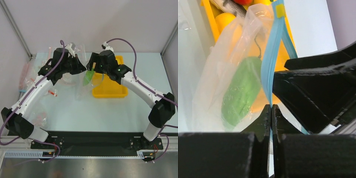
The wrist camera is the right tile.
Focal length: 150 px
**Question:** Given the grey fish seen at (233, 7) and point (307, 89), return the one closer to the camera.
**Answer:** point (307, 89)

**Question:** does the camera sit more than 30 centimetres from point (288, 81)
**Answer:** no

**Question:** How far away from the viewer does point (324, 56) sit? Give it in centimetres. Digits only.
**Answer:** 19.5

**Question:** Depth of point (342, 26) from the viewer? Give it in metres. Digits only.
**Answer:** 0.690

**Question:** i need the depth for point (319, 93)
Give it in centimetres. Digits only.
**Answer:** 13.7

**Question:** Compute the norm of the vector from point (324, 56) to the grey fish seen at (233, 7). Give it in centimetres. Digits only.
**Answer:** 31.7

